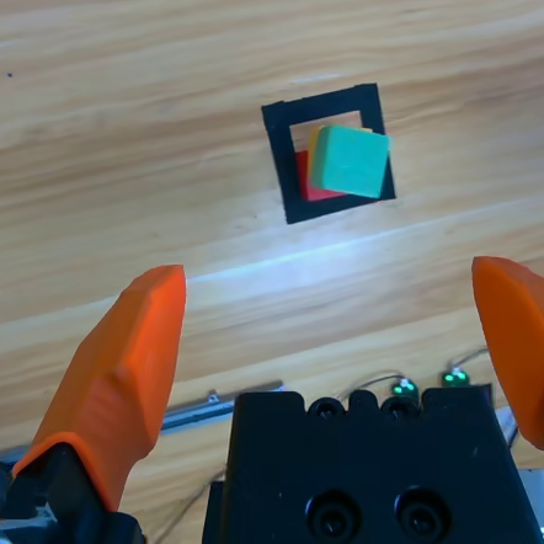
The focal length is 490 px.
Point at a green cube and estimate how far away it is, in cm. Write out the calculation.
Pixel: (350, 160)
Edges: (342, 192), (352, 128)
Apparent span = sqrt((352 - 342)^2 + (192 - 128)^2) = 65 px
Physical span: about 4.5 cm
Depth = focal length * physical span / apparent span = 490 * 4.5 / 65 = 33.9 cm
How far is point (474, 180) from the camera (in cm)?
44.5
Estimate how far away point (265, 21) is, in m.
0.397
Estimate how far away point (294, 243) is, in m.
0.433
